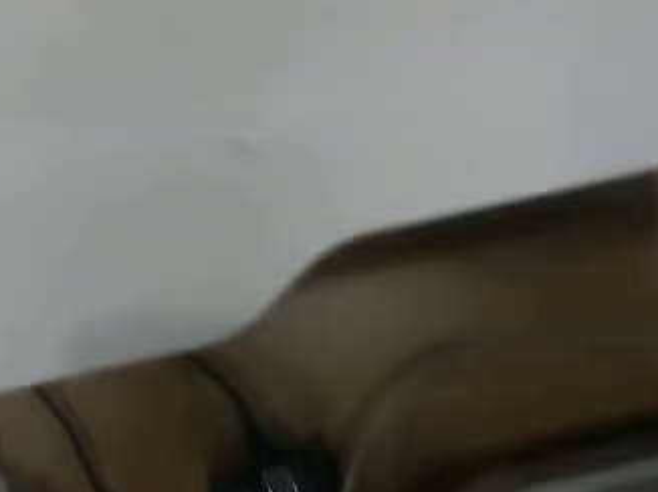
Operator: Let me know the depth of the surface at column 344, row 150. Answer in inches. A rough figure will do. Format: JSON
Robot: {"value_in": 17}
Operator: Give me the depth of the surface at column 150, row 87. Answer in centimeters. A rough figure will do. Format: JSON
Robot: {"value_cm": 43}
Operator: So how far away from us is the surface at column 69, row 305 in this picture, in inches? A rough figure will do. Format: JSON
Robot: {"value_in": 17}
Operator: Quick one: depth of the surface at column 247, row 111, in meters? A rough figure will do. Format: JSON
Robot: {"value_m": 0.43}
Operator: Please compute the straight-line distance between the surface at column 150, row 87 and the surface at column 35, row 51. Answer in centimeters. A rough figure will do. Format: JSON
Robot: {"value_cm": 4}
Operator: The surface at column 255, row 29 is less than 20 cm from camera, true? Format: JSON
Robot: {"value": false}
